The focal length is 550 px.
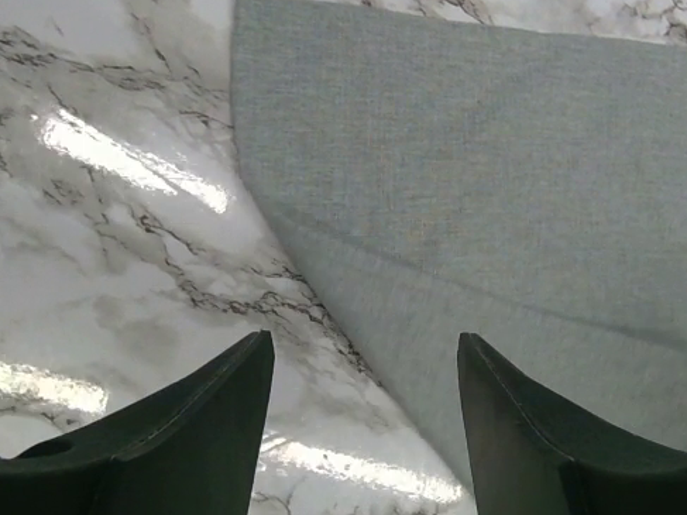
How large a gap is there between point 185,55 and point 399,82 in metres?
0.112

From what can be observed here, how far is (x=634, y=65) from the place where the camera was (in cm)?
35.2

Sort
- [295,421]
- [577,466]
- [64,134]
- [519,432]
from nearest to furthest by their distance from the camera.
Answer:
1. [577,466]
2. [519,432]
3. [64,134]
4. [295,421]

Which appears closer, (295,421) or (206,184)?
(206,184)

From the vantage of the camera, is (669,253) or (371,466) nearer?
(371,466)

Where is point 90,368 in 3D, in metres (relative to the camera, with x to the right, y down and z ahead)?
(-0.121, 0.054, 0.272)

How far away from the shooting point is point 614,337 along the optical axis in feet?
1.186

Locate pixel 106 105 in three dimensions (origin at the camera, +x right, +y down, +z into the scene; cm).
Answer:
(-10.9, -7.0, 26.7)

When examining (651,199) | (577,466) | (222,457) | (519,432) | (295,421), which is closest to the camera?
(577,466)

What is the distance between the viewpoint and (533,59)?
330mm

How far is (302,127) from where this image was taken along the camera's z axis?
29.3 cm

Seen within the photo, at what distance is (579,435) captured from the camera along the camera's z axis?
0.077 meters

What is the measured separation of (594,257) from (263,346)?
27.9cm

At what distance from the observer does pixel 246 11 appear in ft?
0.924

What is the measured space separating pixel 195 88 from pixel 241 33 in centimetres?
3.6

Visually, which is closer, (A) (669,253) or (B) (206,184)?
(B) (206,184)

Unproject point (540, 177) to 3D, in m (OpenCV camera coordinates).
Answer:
(0.123, -0.050, 0.336)

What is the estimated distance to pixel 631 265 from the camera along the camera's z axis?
0.362 meters

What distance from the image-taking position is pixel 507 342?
337 mm

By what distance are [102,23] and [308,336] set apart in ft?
0.589

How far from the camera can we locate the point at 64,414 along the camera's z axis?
0.270m

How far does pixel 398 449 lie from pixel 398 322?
7.6 centimetres

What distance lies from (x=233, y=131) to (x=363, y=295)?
0.360 feet
